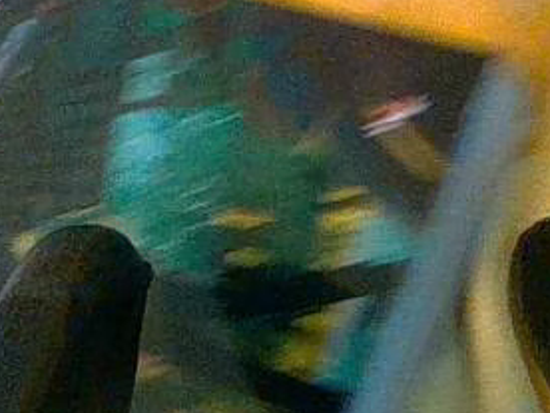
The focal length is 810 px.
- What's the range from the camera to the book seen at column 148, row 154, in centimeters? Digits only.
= 12.5
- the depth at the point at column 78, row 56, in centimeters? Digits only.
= 14.0
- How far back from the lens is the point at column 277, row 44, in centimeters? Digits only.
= 11.5
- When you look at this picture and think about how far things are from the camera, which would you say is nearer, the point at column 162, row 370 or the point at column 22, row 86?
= point at column 162, row 370
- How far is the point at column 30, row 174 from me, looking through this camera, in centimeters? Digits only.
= 14.1
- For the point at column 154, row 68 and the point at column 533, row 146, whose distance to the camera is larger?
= point at column 154, row 68
